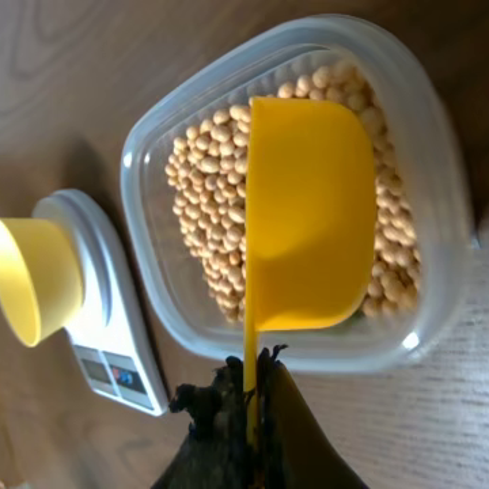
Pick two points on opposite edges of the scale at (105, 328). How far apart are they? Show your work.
Physical span ~ 22.0 cm
Edge pixels: (65, 190), (129, 406)
Apparent span = sqrt((129 - 65)**2 + (406 - 190)**2) = 225 px
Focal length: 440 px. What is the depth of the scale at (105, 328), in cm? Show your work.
Distance from the camera = focal length * physical span / apparent span = 440 * 22.0 / 225 = 43.0 cm
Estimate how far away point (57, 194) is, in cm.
41.3
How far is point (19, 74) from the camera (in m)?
0.484
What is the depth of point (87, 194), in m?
0.428
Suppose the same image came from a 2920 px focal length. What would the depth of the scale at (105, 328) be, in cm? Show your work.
Distance from the camera = focal length * physical span / apparent span = 2920 * 22.0 / 225 = 285.5 cm
